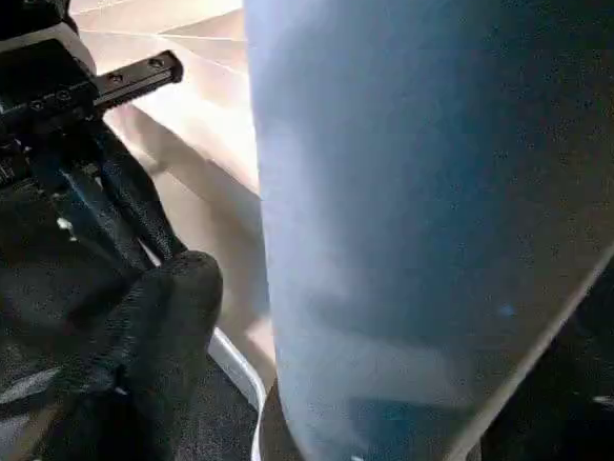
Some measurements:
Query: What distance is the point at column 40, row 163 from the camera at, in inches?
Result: 6
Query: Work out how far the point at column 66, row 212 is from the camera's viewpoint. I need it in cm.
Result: 15
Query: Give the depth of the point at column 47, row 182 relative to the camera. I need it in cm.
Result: 15
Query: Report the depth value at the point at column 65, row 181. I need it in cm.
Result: 15
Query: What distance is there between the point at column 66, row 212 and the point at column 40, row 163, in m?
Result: 0.02
